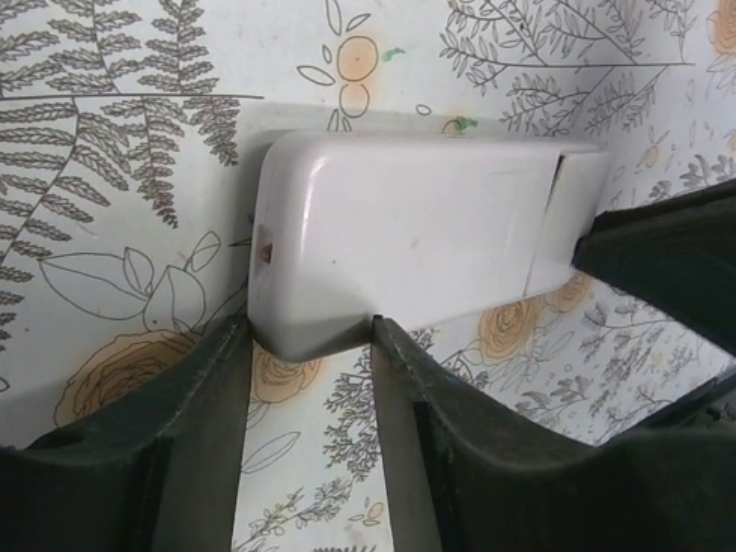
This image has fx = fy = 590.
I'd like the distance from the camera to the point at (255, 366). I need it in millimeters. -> Approximately 157 mm.
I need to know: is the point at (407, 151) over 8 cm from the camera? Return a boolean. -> True
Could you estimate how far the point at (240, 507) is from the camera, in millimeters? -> Approximately 174 mm.
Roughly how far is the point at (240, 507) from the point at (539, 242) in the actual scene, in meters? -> Approximately 0.124 m.
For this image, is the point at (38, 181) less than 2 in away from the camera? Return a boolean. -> False
